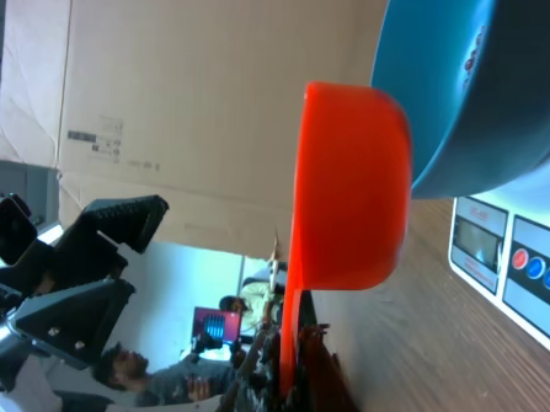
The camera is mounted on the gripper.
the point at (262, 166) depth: 104.9cm.
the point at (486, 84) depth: 13.8cm.
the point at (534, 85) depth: 14.1cm.
